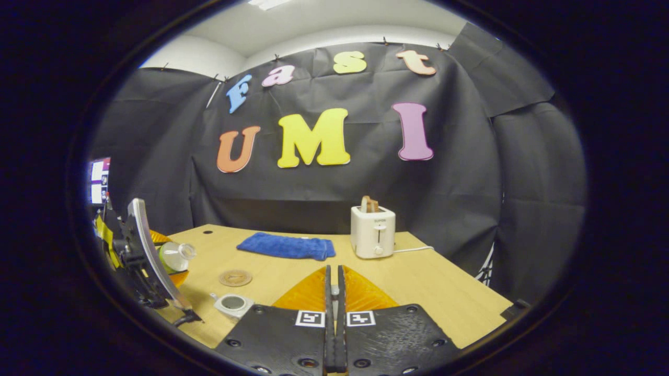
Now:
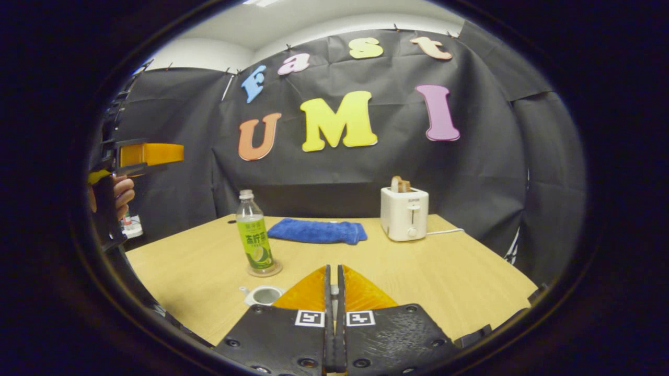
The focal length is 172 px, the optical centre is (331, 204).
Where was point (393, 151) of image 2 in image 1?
[365, 170]
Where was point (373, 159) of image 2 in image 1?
[345, 178]
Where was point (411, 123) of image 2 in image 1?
[384, 142]
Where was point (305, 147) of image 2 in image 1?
[280, 163]
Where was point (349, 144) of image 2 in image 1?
[323, 162]
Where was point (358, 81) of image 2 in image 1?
[337, 98]
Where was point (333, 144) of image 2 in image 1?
[307, 161]
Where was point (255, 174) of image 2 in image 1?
[231, 187]
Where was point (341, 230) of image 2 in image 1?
[310, 246]
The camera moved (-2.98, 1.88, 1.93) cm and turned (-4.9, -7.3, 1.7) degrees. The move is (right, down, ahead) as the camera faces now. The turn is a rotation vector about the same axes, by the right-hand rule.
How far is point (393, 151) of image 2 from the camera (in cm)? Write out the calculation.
Match in image 1: (365, 170)
Lens distortion: too large to triangulate
Estimated depth ≈ 66.5 cm
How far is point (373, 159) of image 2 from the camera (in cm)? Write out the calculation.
Match in image 1: (345, 178)
Lens distortion: too large to triangulate
Estimated depth ≈ 70.8 cm
